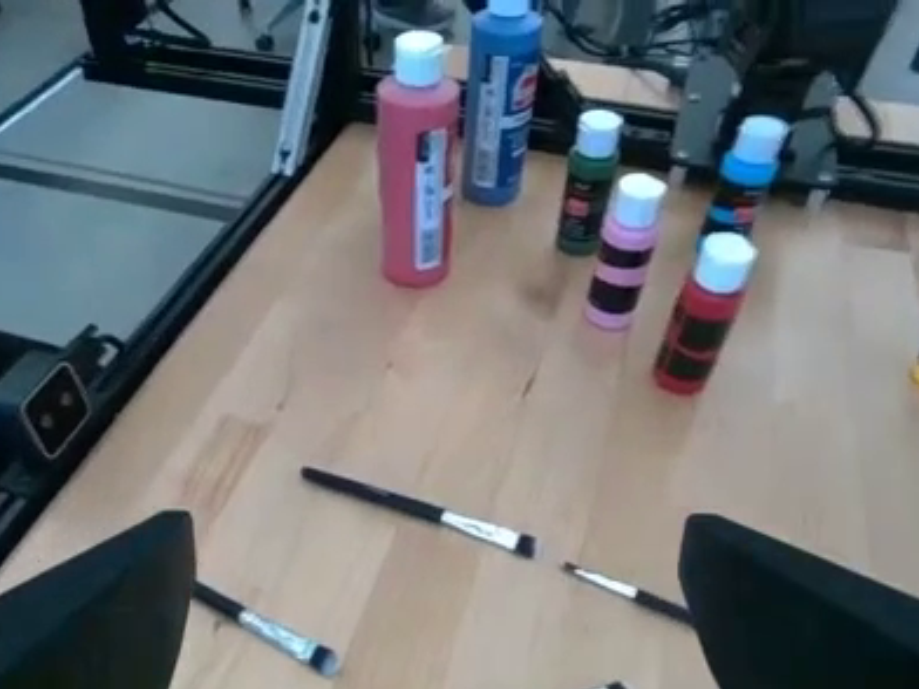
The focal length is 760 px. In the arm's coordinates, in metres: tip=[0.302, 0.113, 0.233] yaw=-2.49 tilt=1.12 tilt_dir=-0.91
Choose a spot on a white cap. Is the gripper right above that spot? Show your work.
White cap: pixel (730, 254)
Where the gripper would land: below the image
Offset right in the image ≈ 0.174 m
Offset up in the image ≈ 0.278 m
Image right, in the arm's axes = (cos(yaw), sin(yaw)) = (cos(-2.49), sin(-2.49)) = (-0.795, -0.606)
Image up, in the arm's axes = (-sin(yaw), cos(yaw)) = (0.606, -0.795)
Move = offset right × image right + offset up × image up = 0.174 × (-0.795, -0.606) + 0.278 × (0.606, -0.795) = (0.030, -0.326) m
New position = tip + move = (0.302, 0.113) + (0.030, -0.326) = (0.332, -0.213) m
Distance to move = √(0.030² + (-0.326)²) = 0.327 m
Lined up (within 0.02 m)? 0.327 ≥ 0.02, so no
